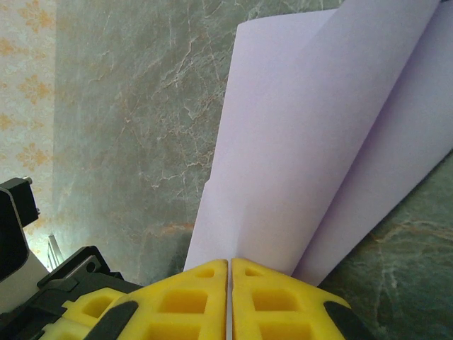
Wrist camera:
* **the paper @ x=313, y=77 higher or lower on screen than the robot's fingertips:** higher
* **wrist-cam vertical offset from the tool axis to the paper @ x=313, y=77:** 6.1 centimeters up
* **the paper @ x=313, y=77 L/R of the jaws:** right
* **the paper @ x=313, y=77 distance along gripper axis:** 1.1 centimeters
